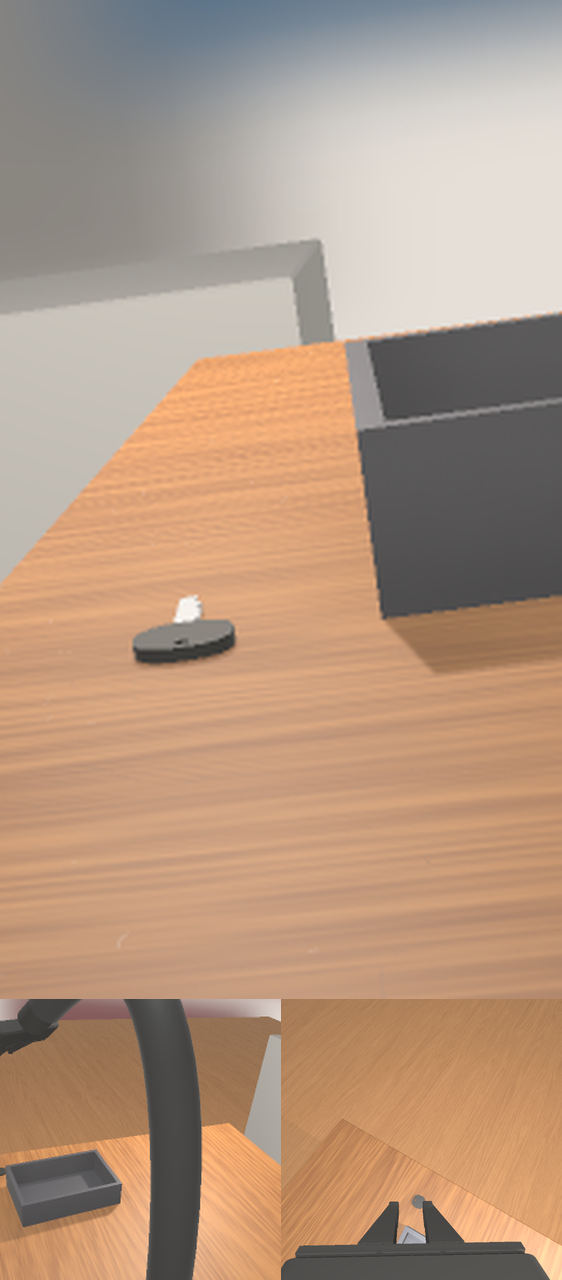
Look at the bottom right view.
Prompt: How far is the key seen at (418, 1202) from where the picture was taken (cm)? Number only.
Response: 42.9

Prompt: Roughly how far is the key seen at (418, 1202) from pixel (462, 1221) in the actual scene (cm)? Number only.
Response: 9.7

Prompt: Can you estimate how far pixel (328, 1216) is from pixel (336, 1214) (cm)? Number only.
Response: 1.8

Prompt: Which lies at the greater depth: pixel (336, 1214) or pixel (345, 1081)?
Response: pixel (345, 1081)

Prompt: Need to know the nearer one: pixel (445, 1115) or pixel (328, 1216).
Response: pixel (328, 1216)

Prompt: Which object lies further away from the lens, pixel (462, 1221) or pixel (515, 1111)?
Response: pixel (515, 1111)

